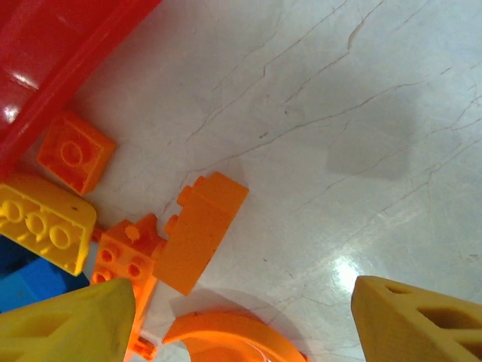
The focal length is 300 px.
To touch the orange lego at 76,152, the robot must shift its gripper 85mm to the left, 19mm up and 74mm forward.
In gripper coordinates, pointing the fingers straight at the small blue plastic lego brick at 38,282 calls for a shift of 122mm to the left and 60mm down.
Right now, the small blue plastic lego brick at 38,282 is 150mm from the gripper tips.
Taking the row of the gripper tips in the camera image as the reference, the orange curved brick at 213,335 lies below it.
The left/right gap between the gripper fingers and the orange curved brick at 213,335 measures 15mm to the left.
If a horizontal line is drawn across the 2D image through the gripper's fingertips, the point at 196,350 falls below it.
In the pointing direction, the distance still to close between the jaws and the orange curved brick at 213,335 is 39mm.
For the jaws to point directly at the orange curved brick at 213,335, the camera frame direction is down.
